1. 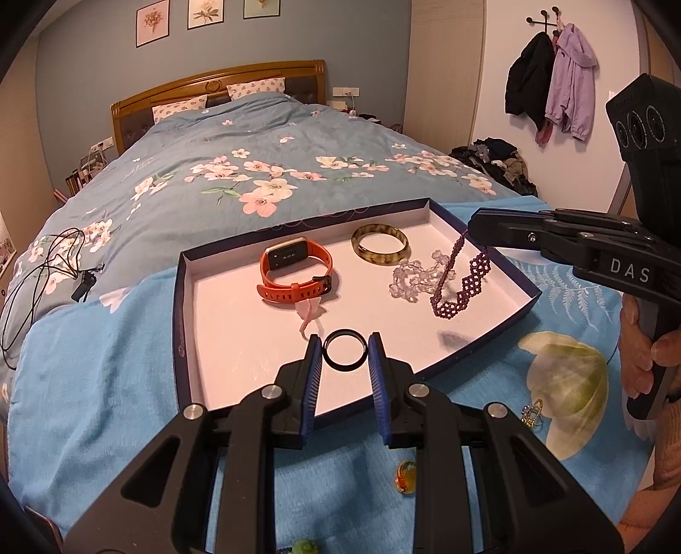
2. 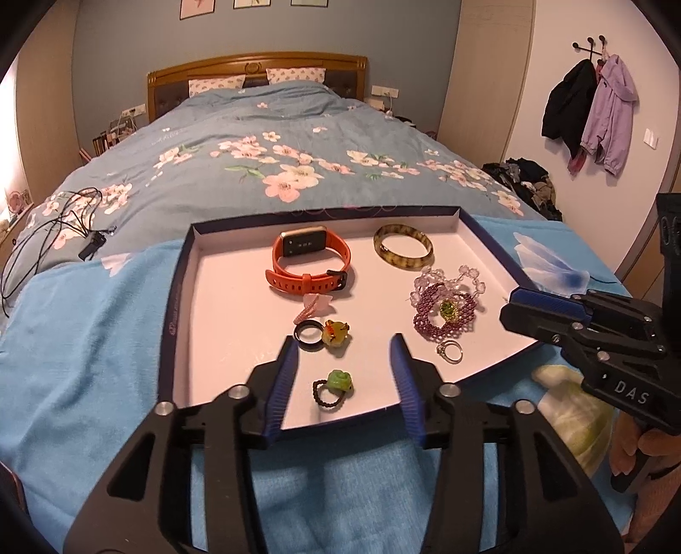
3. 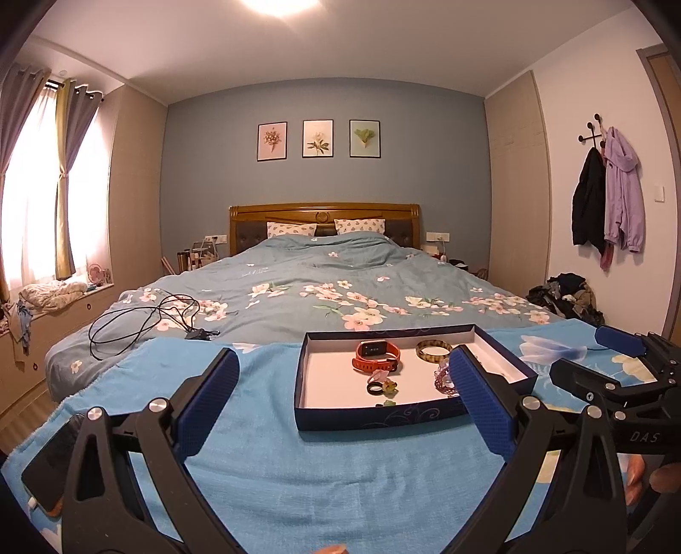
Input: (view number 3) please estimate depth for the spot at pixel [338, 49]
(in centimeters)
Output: The image puts the spot at pixel [338, 49] at a depth of 162.7 centimeters.
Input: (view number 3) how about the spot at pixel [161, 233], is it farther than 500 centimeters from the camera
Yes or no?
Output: no
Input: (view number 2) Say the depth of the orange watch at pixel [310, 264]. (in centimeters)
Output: The z-distance from the camera to the orange watch at pixel [310, 264] is 22.9 centimeters.
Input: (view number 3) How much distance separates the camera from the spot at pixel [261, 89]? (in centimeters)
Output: From where the picture was taken, the spot at pixel [261, 89] is about 213.1 centimeters away.
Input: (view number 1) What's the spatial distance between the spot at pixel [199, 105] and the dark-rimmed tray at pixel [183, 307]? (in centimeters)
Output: distance from the spot at pixel [199, 105] to the dark-rimmed tray at pixel [183, 307] is roughly 195.4 centimeters
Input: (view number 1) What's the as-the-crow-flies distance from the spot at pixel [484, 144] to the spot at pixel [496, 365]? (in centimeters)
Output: In the real scene, the spot at pixel [484, 144] and the spot at pixel [496, 365] are separated by 172.2 centimeters, point to point.
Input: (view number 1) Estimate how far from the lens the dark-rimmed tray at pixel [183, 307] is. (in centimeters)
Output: The camera's distance to the dark-rimmed tray at pixel [183, 307] comes out to 18.8 centimeters.
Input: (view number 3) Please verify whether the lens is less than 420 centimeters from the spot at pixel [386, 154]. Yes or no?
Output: yes
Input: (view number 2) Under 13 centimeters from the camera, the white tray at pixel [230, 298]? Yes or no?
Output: no
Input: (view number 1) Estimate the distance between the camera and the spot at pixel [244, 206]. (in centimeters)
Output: The spot at pixel [244, 206] is at a depth of 44.8 centimeters.
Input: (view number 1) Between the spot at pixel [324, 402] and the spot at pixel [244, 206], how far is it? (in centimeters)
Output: Between the spot at pixel [244, 206] and the spot at pixel [324, 402], the distance is 39.5 centimeters.
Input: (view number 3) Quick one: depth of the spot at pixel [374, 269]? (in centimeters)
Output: Measured from the camera, the spot at pixel [374, 269] is 154.4 centimeters away.
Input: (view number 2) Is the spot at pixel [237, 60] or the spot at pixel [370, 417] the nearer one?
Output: In the comparison between the spot at pixel [237, 60] and the spot at pixel [370, 417], the closer to the camera is the spot at pixel [370, 417].
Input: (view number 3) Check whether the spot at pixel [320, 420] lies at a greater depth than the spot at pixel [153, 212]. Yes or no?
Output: no
